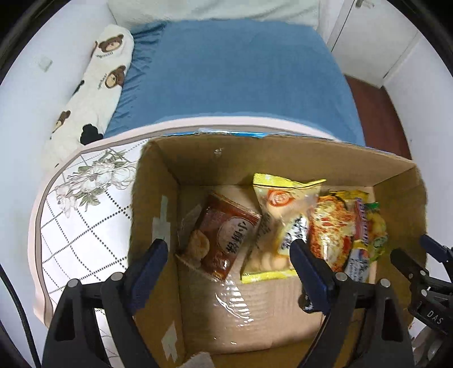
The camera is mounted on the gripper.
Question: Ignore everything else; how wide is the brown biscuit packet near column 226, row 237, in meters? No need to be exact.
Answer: 0.05

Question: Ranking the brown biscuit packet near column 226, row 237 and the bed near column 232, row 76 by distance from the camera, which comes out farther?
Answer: bed

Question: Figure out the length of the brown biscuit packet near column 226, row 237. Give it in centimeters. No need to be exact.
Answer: 8

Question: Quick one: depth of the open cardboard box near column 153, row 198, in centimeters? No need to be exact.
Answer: 13

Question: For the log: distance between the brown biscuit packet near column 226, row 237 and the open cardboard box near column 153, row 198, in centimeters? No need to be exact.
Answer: 9

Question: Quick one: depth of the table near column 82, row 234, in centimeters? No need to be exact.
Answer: 18

